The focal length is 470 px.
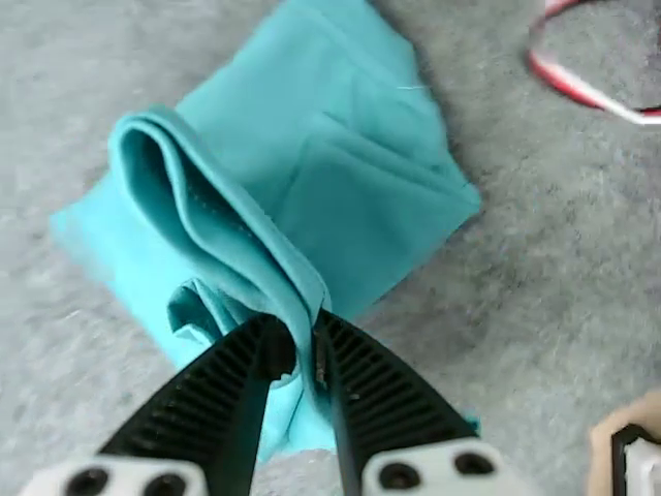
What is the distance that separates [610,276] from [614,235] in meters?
0.020

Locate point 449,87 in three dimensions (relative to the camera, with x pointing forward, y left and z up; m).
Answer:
(0.221, -0.061, 0.072)

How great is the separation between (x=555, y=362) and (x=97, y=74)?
282 mm

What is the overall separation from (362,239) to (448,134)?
0.065 m

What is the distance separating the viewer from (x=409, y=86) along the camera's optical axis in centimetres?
22.0

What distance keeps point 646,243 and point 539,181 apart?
59mm

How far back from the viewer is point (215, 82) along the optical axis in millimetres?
226

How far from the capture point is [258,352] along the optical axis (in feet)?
0.357

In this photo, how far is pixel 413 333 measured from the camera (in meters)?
0.243

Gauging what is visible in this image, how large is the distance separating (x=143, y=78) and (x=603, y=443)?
1.011ft

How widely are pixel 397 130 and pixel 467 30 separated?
0.177 ft

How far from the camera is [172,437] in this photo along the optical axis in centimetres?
8.3

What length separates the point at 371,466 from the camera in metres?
0.073

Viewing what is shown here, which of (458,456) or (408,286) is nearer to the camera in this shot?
(458,456)

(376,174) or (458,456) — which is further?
(376,174)

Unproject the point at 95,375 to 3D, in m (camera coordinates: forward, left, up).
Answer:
(0.261, 0.124, -0.074)

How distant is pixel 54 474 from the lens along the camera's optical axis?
7.1 centimetres

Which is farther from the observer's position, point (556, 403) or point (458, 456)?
point (556, 403)

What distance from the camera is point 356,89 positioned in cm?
22.3

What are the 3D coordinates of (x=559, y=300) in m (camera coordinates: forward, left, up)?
(0.233, -0.119, -0.029)

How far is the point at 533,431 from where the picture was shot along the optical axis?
0.811ft
